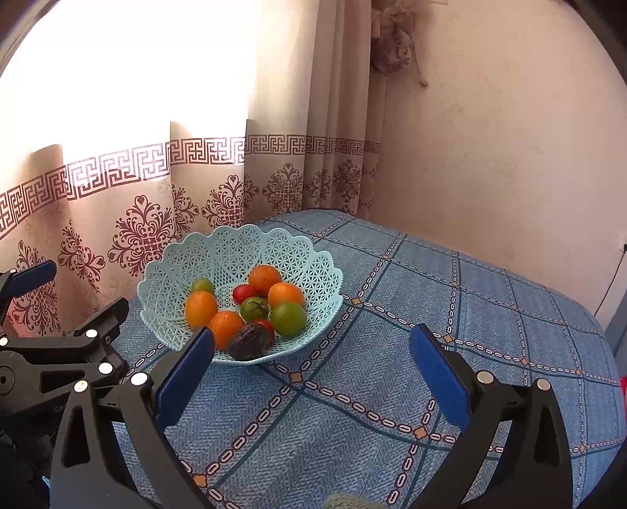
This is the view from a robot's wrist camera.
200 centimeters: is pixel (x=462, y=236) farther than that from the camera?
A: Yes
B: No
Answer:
B
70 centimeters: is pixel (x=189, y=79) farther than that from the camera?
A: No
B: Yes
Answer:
A
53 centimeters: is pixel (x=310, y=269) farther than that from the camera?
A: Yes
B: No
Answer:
B
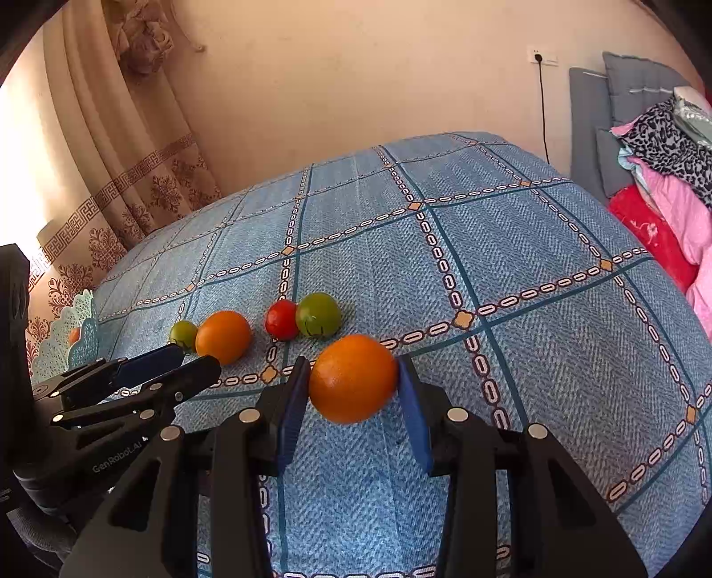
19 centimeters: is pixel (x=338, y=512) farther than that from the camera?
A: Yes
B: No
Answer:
B
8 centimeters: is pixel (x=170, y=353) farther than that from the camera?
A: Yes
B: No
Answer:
A
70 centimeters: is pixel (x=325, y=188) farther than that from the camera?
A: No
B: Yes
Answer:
A
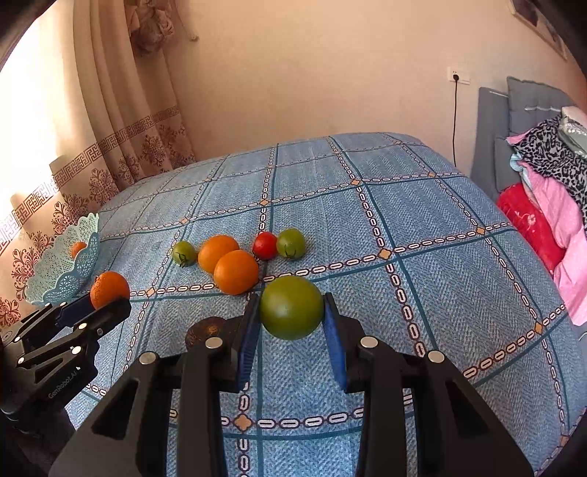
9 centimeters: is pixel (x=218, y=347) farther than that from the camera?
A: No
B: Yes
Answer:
A
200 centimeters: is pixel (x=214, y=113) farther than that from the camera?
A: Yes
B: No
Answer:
B
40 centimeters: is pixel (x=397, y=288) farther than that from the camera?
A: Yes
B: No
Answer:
B
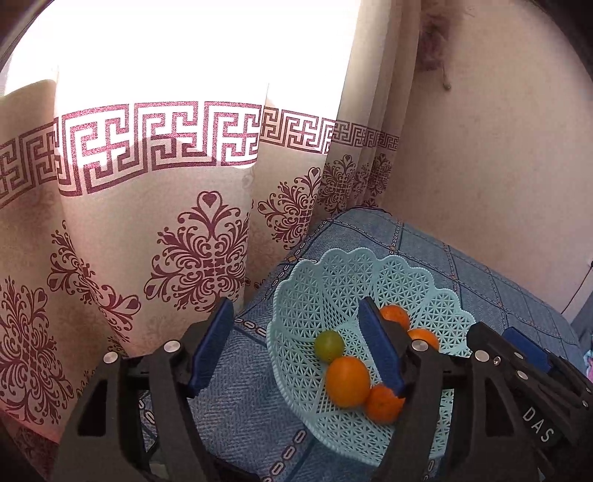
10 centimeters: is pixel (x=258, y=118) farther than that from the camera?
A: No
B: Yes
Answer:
B
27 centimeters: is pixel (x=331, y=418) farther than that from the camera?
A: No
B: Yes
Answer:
A
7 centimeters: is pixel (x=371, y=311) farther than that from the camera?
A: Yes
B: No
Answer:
A
